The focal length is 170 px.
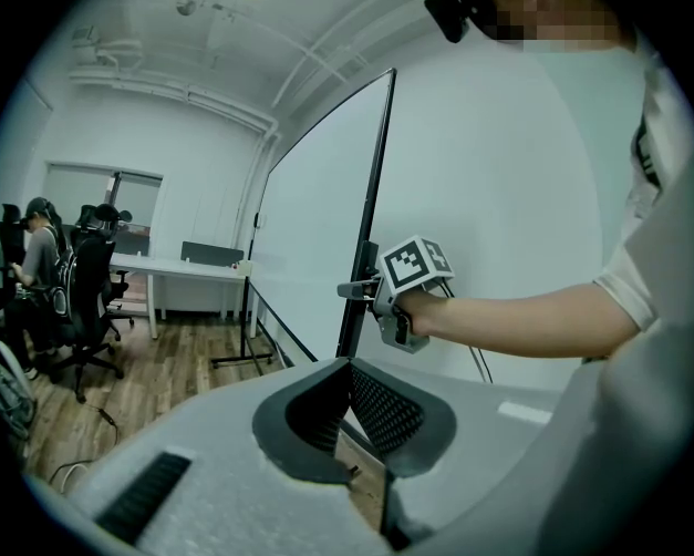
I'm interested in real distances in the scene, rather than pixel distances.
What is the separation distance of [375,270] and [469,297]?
0.499 meters

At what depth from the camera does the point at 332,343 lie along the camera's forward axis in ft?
1.206

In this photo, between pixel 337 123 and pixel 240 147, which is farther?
pixel 240 147

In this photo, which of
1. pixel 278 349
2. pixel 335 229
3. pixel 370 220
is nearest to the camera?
pixel 370 220

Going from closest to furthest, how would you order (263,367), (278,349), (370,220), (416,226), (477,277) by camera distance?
1. (370,220)
2. (477,277)
3. (416,226)
4. (263,367)
5. (278,349)

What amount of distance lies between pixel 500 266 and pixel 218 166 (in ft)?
9.898

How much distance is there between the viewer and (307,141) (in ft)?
2.135

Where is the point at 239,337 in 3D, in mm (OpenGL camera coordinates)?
(-1303, -719, -1771)

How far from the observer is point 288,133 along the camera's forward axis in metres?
2.294

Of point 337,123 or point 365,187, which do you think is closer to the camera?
point 365,187

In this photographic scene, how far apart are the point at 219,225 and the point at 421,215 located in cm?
242.5

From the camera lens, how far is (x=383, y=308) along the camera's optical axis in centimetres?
23.8

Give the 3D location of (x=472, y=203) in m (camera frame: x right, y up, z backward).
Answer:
(0.526, 0.317, -0.572)

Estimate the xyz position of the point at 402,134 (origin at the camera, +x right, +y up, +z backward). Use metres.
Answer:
(0.348, 0.913, -0.839)

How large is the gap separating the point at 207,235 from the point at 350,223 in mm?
2403

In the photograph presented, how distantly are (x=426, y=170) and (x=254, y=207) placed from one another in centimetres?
235.1

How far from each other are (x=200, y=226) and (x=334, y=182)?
2323mm

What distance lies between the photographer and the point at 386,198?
35.05 inches

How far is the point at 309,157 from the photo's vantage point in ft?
1.933

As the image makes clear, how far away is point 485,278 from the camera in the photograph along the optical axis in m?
0.526

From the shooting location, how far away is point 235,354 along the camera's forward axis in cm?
143.3

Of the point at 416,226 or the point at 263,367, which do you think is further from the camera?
the point at 263,367

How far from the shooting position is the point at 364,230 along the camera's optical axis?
0.327 metres
